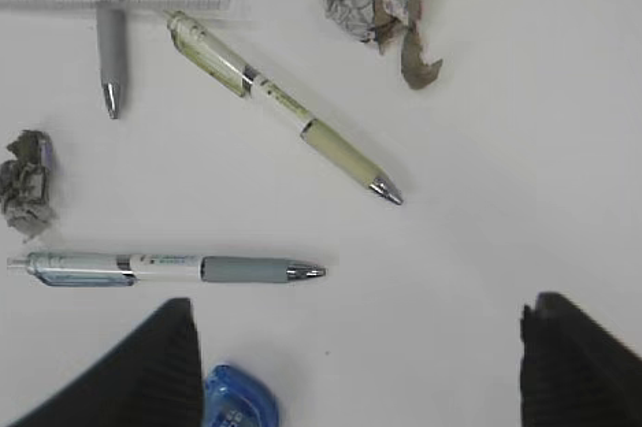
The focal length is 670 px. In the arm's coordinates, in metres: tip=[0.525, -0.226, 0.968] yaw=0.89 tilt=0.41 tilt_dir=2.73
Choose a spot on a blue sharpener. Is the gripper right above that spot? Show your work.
Blue sharpener: at (237, 416)
Spot straight below the gripper: (398, 218)
Error right in the picture ≈ -0.068 m
Error up in the picture ≈ -0.082 m
Picture right, in the arm's axes = (cos(yaw), sin(yaw)) = (cos(0.89), sin(0.89)) = (0.629, 0.777)
Picture up, in the arm's axes = (-sin(yaw), cos(yaw)) = (-0.777, 0.629)
Move = error right × picture right + error up × picture up = -0.068 × (0.629, 0.777) + (-0.082) × (-0.777, 0.629) = (0.021, -0.104) m
Goal = tip + move = (0.525, -0.226) + (0.021, -0.104) = (0.546, -0.330) m
Distance to move = √(0.021² + (-0.104)²) = 0.106 m
Lined up (within 0.02 m)? 0.106 ≥ 0.02, so no
